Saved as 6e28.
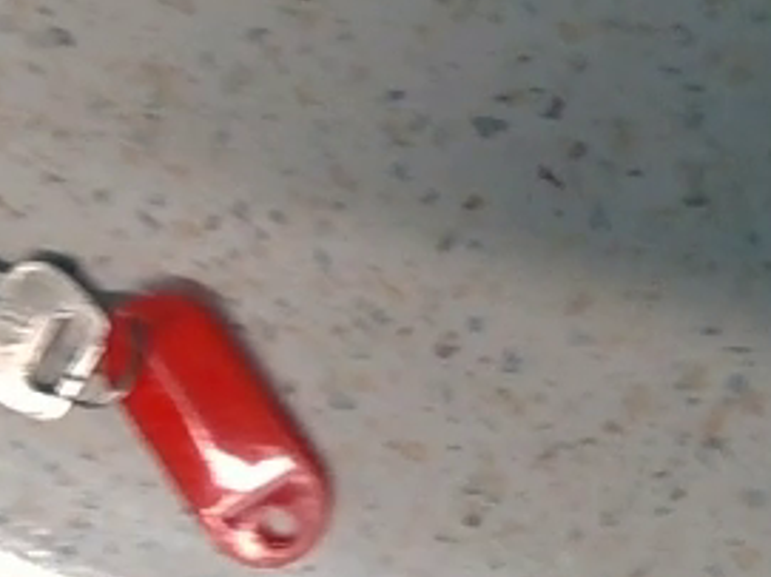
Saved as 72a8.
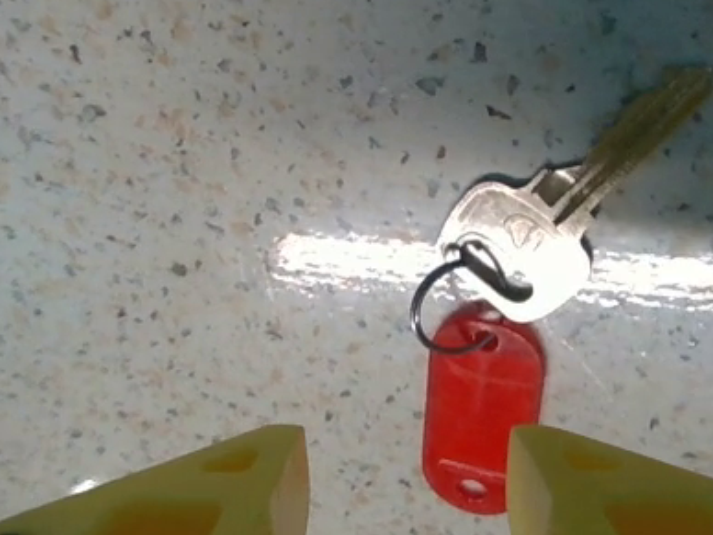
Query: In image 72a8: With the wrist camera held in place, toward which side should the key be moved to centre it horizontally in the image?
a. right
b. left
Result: b
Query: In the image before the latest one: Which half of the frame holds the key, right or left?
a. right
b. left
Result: b
